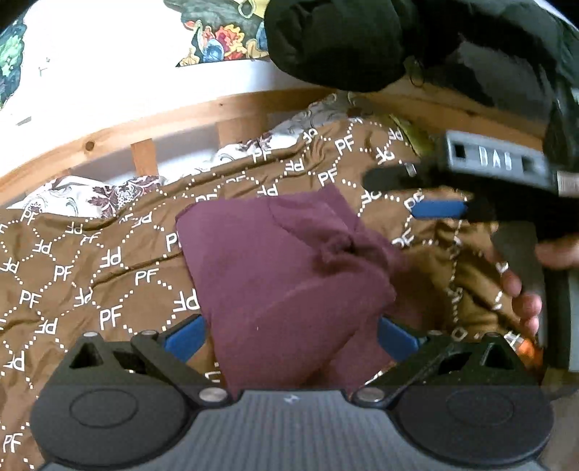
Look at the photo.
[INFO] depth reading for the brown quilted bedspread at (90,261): 30.9 cm
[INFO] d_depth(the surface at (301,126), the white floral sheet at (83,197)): 11.6 cm
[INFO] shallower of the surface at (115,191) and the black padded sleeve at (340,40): The black padded sleeve at (340,40)
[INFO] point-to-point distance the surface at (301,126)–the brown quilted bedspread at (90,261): 45.7 cm
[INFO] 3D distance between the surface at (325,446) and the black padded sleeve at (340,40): 43.7 cm
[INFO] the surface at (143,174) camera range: 48.3 cm
